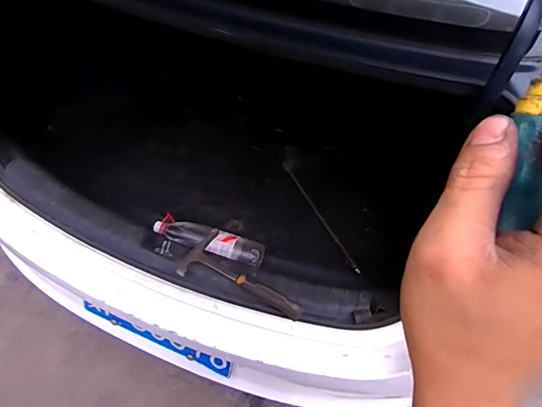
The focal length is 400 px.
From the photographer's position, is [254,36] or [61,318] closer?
[254,36]

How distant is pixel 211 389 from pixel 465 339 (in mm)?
1465

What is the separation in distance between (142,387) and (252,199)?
791mm

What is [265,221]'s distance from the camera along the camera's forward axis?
120.4 cm

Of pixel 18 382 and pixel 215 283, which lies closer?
pixel 215 283

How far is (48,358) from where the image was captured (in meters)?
1.461

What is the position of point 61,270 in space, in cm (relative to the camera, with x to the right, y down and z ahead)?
(-50.1, 16.0, 95.5)

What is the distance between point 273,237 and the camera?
46.20 inches

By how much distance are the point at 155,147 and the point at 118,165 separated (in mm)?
148

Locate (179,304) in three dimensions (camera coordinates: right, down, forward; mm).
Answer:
(-205, 227, 896)

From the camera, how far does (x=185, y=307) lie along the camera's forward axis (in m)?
0.894

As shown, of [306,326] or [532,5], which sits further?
[306,326]

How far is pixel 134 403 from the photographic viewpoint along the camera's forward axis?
1.395 m

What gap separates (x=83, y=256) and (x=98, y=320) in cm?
22.2

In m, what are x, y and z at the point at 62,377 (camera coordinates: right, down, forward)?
(-0.739, 0.617, 1.412)

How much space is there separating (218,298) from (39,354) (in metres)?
1.018

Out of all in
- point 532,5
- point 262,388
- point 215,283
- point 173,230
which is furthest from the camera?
point 173,230

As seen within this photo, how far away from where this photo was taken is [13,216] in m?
1.004

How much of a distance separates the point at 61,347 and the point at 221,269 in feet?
3.243

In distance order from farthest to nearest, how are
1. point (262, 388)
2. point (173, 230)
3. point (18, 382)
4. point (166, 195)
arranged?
1. point (18, 382)
2. point (166, 195)
3. point (173, 230)
4. point (262, 388)

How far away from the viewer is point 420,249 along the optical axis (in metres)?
0.158

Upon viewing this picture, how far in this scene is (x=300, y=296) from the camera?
0.852 meters

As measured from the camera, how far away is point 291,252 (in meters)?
1.148
